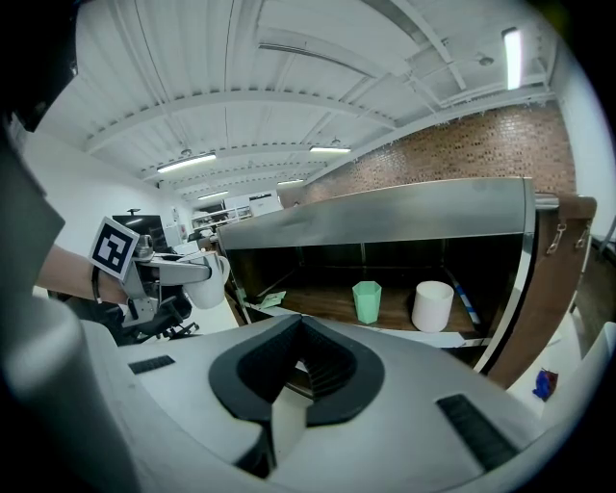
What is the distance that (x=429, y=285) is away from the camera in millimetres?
266

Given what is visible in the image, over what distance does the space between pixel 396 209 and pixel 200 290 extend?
1.091 feet

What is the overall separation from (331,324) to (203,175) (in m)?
5.185

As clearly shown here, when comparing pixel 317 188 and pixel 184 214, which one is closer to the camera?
pixel 184 214

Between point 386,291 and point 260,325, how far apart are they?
1.555ft

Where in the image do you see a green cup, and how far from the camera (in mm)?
[367, 301], 308 mm

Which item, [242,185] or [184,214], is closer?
[184,214]

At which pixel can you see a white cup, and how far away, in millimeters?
(433,305), 223 millimeters

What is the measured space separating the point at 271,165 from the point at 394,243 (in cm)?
481.6

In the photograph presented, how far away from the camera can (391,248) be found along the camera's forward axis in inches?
23.50

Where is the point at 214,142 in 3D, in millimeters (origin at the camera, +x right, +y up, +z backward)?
(-1860, 2094, -2260)

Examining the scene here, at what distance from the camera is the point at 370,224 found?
0.207 metres

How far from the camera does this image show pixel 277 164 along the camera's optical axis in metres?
4.336

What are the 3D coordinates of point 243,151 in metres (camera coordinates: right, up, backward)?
(-1.456, 2.194, -2.877)

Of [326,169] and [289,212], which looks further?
[326,169]

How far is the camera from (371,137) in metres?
3.207

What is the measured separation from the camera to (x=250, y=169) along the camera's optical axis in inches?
161.81

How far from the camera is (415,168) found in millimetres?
2597

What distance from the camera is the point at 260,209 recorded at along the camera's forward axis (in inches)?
16.54
